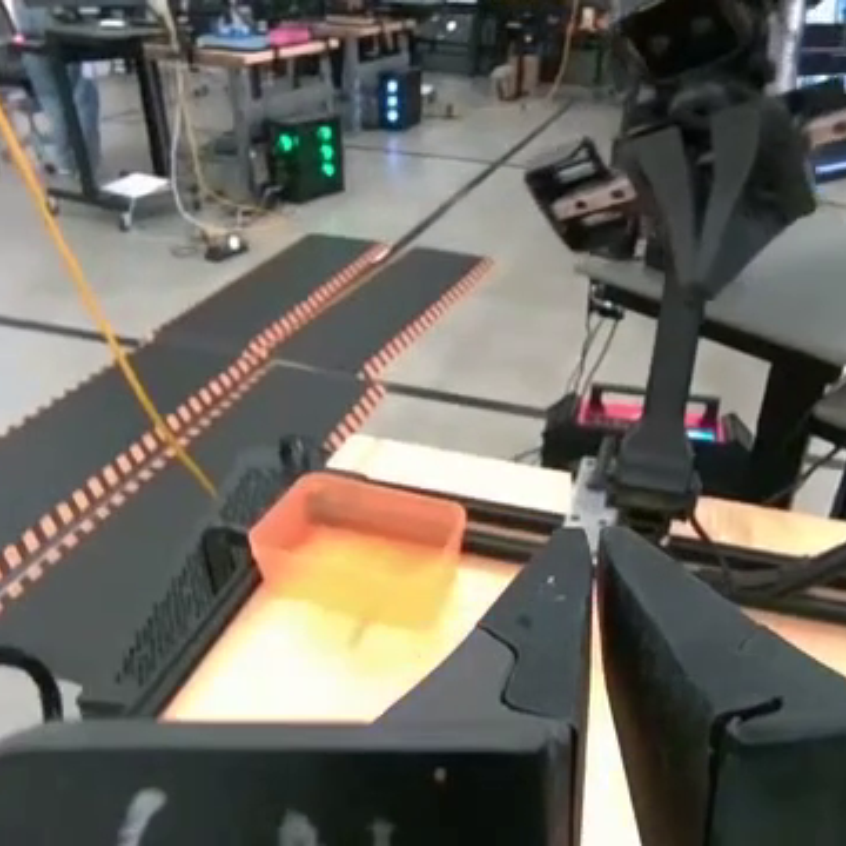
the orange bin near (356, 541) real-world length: 7.8 inches
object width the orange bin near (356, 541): 5.3 inches
